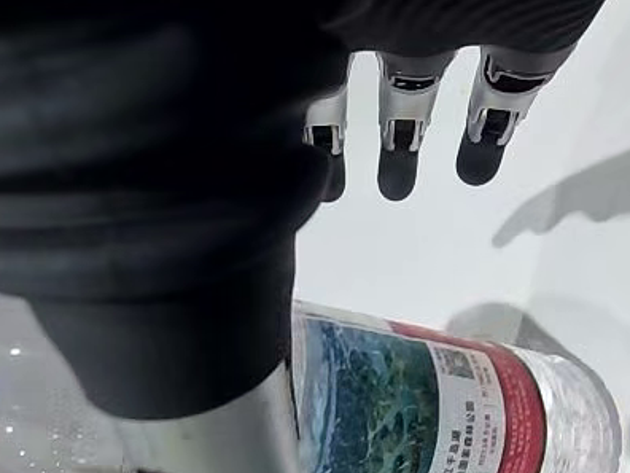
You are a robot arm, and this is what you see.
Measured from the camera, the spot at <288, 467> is 64 mm away.
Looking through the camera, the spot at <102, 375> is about 53 mm away.
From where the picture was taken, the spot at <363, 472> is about 106 mm away.
